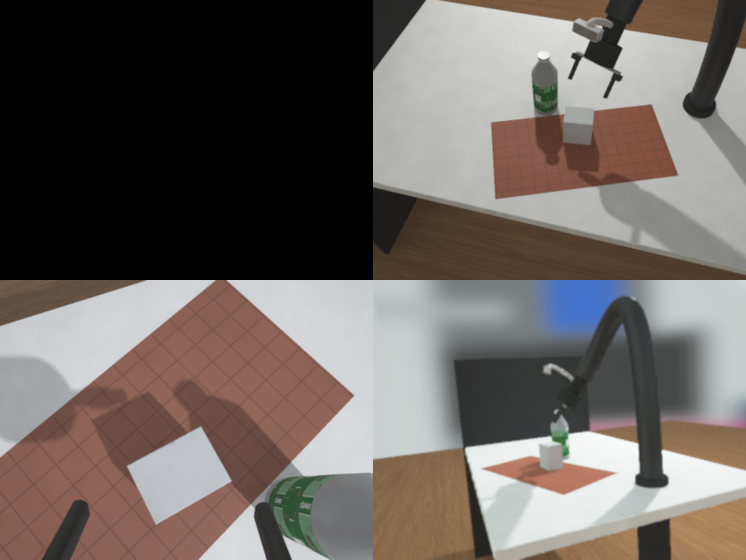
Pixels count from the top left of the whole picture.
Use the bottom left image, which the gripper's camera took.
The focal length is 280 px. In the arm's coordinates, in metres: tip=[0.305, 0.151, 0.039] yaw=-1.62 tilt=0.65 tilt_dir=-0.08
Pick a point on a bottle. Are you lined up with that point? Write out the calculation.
Bottle: pixel (326, 513)
Spot straight below the gripper: (174, 501)
Error right in the picture ≈ 0.104 m
Error up in the picture ≈ -0.004 m
Picture right, in the arm's axes = (cos(yaw), sin(yaw)) = (cos(-1.62), sin(-1.62)) = (-0.049, -0.999)
Picture up, in the arm's axes = (-sin(yaw), cos(yaw)) = (0.999, -0.049)
Move = error right * picture right + error up * picture up = 0.104 * (-0.049, -0.999) + (-0.004) * (0.999, -0.049) = (-0.009, -0.104) m
Goal = tip + move = (0.305, 0.151) + (-0.009, -0.104) = (0.296, 0.047) m
Distance to move = sqrt((-0.009)^2 + (-0.104)^2) = 0.104 m
Lined up (within 0.02 m)? 0.104 >= 0.02, so no
